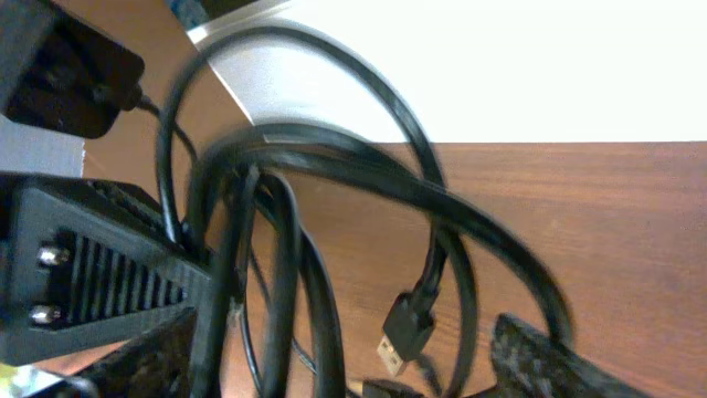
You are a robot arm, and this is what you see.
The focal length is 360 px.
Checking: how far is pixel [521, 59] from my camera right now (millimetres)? Approximately 590 mm.
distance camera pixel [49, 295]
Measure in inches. Approximately 5.0 in.
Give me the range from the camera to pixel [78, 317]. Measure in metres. Approximately 0.132 m.
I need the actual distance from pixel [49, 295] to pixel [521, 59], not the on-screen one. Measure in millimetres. Approximately 663 mm.
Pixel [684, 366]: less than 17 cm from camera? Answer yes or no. No.
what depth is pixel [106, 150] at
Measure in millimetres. Approximately 834 mm.
